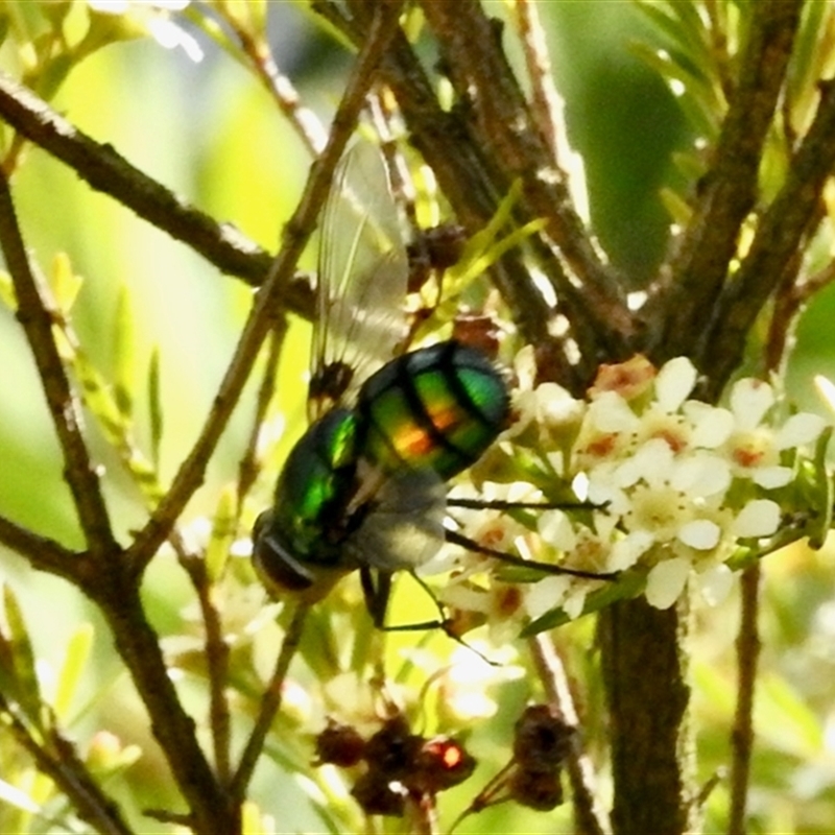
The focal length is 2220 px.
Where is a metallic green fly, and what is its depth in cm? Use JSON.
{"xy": [374, 415], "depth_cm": 7.0}
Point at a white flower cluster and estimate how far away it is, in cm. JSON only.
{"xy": [645, 485], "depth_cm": 6.3}
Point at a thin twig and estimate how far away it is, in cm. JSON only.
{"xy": [212, 664], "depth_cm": 6.8}
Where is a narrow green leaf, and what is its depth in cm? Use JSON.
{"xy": [123, 353], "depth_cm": 7.5}
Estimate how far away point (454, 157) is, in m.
0.073
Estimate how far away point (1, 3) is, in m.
0.069
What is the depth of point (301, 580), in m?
0.068
